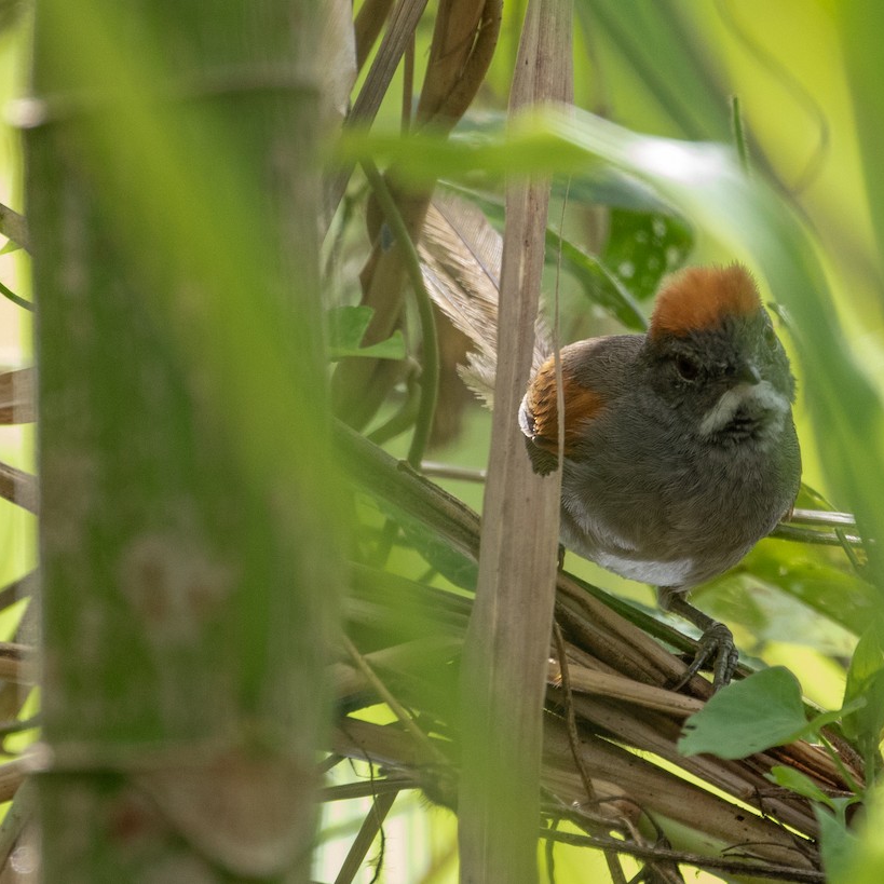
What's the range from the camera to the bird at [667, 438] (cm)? 35.9 centimeters or so.
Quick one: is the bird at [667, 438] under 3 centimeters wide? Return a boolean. False
